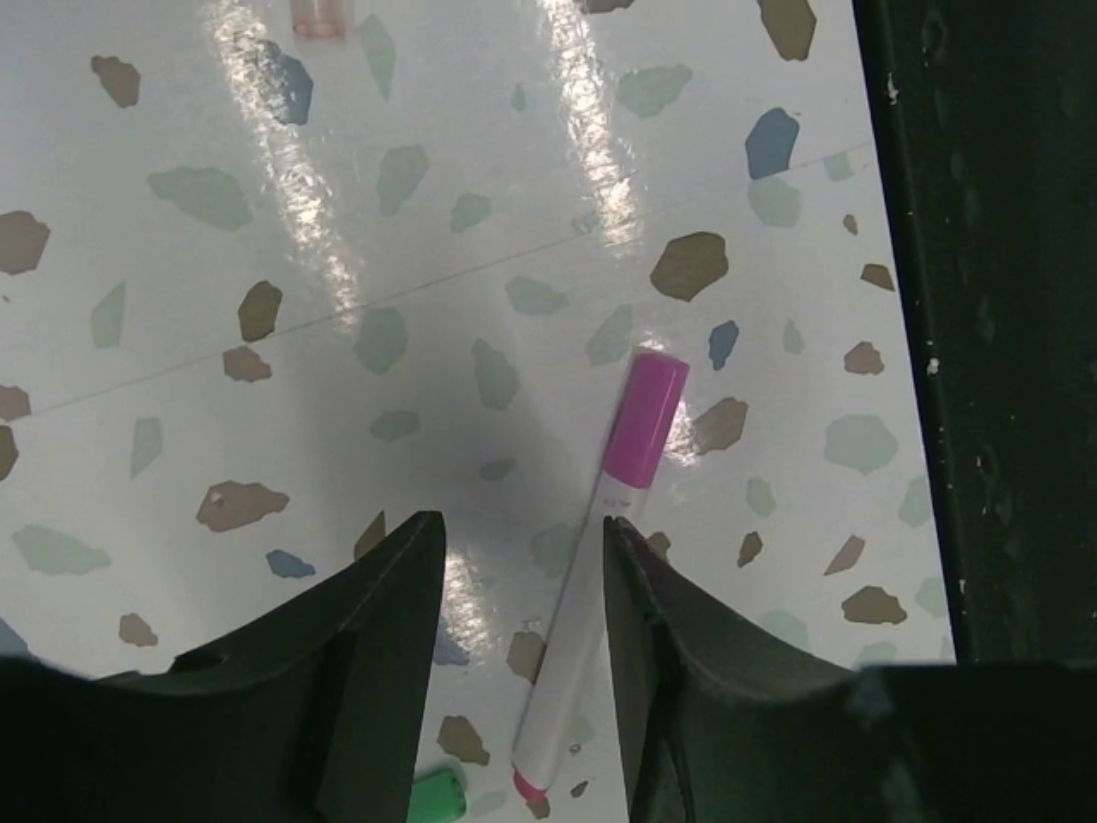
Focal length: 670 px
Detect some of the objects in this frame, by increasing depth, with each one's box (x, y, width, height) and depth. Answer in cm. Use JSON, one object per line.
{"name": "pink and white marker", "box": [513, 351, 176, 450], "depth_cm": 15.7}
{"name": "translucent pink object", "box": [603, 351, 86, 138], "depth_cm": 15.7}

